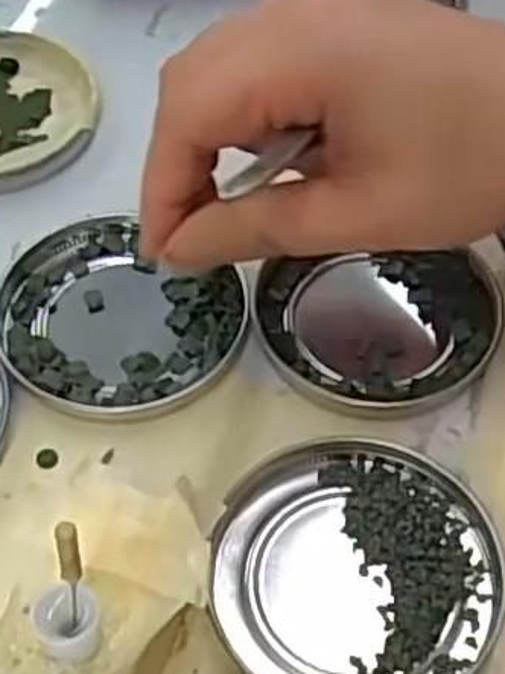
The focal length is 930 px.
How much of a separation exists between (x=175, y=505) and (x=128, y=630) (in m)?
0.033

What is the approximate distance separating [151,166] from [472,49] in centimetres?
8.7

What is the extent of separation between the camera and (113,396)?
287 mm

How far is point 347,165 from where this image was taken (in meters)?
0.239

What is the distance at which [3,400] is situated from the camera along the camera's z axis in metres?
0.282

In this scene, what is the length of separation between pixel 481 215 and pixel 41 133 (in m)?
0.186

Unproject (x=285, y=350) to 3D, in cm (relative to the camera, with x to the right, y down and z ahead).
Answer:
(1.0, 0.5, 29.5)

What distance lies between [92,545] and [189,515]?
0.024 metres

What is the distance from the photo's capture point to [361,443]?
267 mm

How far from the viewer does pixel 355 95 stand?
0.227 m

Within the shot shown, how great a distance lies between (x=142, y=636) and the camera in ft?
0.685

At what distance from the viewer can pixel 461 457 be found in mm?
274

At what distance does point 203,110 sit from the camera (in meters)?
0.236

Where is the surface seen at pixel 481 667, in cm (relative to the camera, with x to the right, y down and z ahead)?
(6.0, 8.6, 23.4)

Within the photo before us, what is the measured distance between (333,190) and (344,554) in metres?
0.100

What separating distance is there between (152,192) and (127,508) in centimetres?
8.5

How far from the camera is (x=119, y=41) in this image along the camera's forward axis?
1.308 feet

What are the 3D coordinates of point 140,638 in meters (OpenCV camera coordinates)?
(-0.026, 0.069, 0.208)
